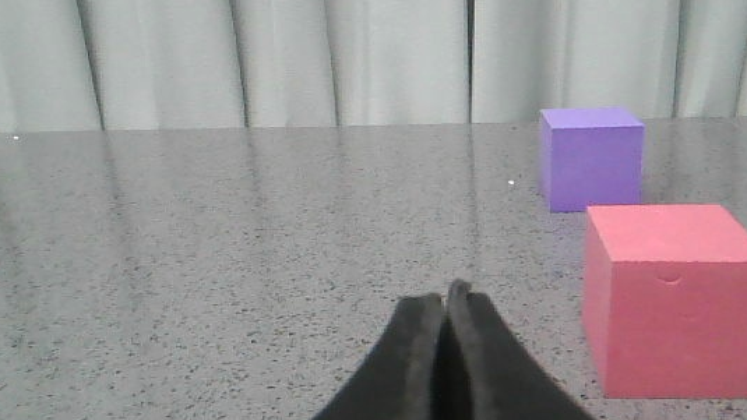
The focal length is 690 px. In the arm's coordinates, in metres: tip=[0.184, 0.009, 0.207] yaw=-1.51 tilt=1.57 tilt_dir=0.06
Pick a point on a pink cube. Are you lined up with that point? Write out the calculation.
Pink cube: pixel (679, 278)
Where the gripper would land if lowered vertically: (439, 379)
Offset right in the picture ≈ 0.091 m
Offset up in the picture ≈ 0.132 m
Picture right, in the arm's axes = (cos(yaw), sin(yaw)) = (cos(-1.51), sin(-1.51)) = (0.061, -0.998)
Picture up, in the arm's axes = (-sin(yaw), cos(yaw)) = (0.998, 0.061)
Move = offset right × picture right + offset up × picture up = 0.091 × (0.061, -0.998) + 0.132 × (0.998, 0.061) = (0.137, -0.083) m
Goal = tip + move = (0.184, 0.009) + (0.137, -0.083) = (0.321, -0.074) m
Length of the move = √(0.137² + (-0.083)²) = 0.160 m
Lined up (within 0.02 m)? 0.160 ≥ 0.02, so no
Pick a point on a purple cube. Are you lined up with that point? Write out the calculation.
Purple cube: pixel (591, 145)
Where the gripper would land if lowered vertically: (439, 379)
Offset right in the picture ≈ 0.104 m
Offset up in the picture ≈ 0.334 m
Picture right, in the arm's axes = (cos(yaw), sin(yaw)) = (cos(-1.51), sin(-1.51)) = (0.061, -0.998)
Picture up, in the arm's axes = (-sin(yaw), cos(yaw)) = (0.998, 0.061)
Move = offset right × picture right + offset up × picture up = 0.104 × (0.061, -0.998) + 0.334 × (0.998, 0.061) = (0.340, -0.083) m
Goal = tip + move = (0.184, 0.009) + (0.340, -0.083) = (0.524, -0.074) m
Length of the move = √(0.340² + (-0.083)²) = 0.350 m
Lined up (within 0.02 m)? 0.350 ≥ 0.02, so no
